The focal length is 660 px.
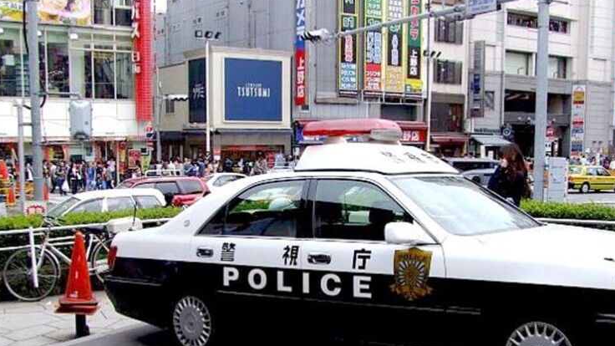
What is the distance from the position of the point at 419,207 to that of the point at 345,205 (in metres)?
0.61

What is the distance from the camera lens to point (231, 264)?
5455 millimetres

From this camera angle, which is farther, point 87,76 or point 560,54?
point 560,54

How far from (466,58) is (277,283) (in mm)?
40776

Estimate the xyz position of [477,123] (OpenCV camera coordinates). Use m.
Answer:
(11.47, -3.35, 44.17)

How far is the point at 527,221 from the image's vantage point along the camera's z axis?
17.5ft

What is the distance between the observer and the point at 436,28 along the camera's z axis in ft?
137

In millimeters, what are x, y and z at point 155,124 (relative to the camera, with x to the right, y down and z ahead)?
(-8007, -2524, 35398)

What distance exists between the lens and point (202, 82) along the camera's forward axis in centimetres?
3611

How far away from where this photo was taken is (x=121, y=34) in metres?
33.8

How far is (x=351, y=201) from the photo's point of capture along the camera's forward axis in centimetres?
506

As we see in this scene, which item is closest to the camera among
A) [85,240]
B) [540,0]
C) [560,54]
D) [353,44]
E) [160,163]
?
[85,240]

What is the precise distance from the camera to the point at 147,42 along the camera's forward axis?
110 feet

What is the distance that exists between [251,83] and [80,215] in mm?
26583

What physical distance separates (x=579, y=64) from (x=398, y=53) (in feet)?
60.6

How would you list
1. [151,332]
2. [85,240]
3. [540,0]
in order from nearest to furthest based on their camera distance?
[151,332], [85,240], [540,0]

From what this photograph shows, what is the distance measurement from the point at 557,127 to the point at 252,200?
48.9 m

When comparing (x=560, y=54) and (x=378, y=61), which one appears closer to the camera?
(x=378, y=61)

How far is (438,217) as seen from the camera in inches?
186

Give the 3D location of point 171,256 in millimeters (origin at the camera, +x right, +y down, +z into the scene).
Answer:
(-1176, 730, 5814)

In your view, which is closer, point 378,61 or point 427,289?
point 427,289

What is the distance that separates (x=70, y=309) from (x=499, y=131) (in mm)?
41736

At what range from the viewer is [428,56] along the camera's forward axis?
4031 cm
